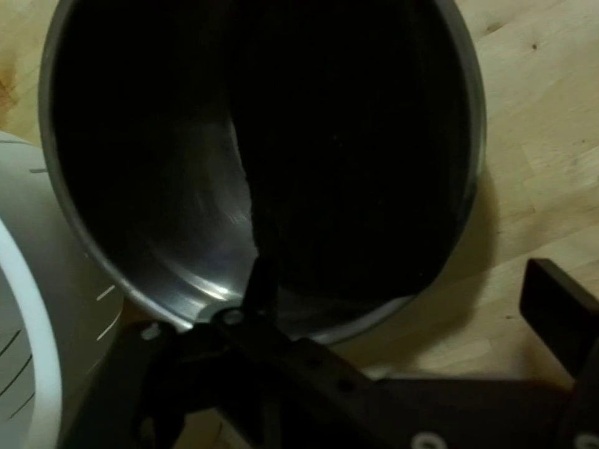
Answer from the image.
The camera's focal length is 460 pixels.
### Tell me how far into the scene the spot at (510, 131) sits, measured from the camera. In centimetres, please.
Approx. 29.2 cm.

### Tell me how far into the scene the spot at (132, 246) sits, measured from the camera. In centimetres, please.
Approx. 26.8 cm.

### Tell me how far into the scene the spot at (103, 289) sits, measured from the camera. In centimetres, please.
Approx. 28.9 cm.

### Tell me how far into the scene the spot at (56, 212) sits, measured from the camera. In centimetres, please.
Approx. 26.1 cm.

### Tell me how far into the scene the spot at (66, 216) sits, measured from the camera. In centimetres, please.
Approx. 24.6 cm.

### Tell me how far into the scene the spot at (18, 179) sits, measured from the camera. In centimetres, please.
Approx. 25.2 cm.

